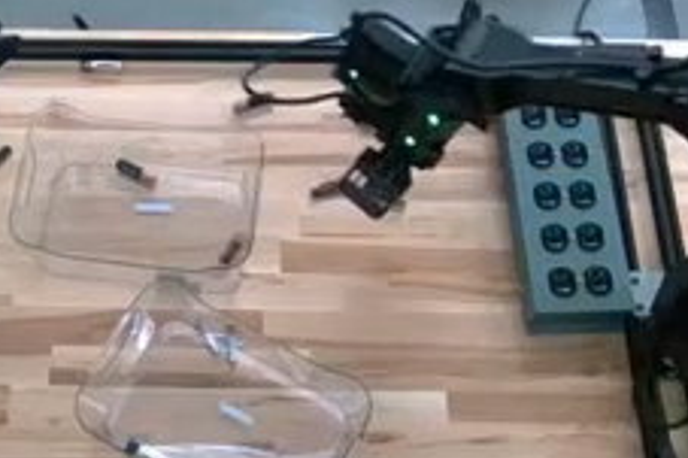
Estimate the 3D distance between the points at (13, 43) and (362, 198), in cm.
36.2
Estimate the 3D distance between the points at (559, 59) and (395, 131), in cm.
21.0
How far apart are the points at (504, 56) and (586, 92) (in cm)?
7.4
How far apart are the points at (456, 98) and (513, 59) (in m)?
0.06
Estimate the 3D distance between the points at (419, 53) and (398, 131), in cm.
11.0
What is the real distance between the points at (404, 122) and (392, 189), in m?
0.07
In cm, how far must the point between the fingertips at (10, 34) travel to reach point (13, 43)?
2.4
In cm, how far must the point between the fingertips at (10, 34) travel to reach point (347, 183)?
34.8
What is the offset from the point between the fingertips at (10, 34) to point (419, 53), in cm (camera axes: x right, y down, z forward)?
35.9, 1.5, 0.4
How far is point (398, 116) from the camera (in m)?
0.92
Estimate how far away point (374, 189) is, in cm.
94.5
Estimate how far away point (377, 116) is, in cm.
94.8
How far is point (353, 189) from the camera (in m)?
0.95
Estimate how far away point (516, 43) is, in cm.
78.8
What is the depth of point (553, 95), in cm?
77.0
